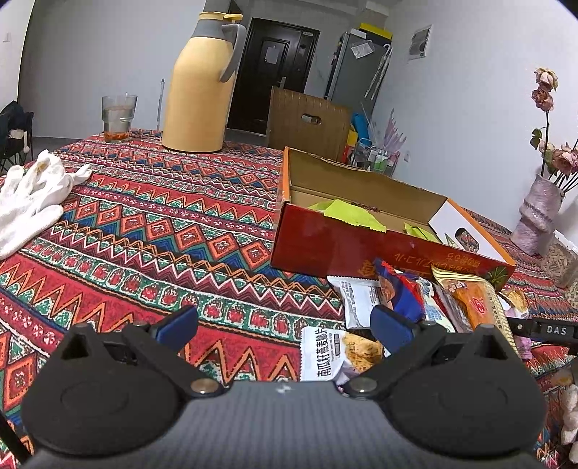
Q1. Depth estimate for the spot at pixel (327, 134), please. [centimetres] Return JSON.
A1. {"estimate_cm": 115.4}

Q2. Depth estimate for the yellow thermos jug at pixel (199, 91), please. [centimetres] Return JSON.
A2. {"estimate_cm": 44.9}

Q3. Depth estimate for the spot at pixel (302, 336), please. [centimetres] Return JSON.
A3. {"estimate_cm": 19.6}

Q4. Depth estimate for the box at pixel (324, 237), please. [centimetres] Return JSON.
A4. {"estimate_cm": 24.0}

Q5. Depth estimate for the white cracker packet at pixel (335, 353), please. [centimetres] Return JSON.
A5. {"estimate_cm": 16.5}

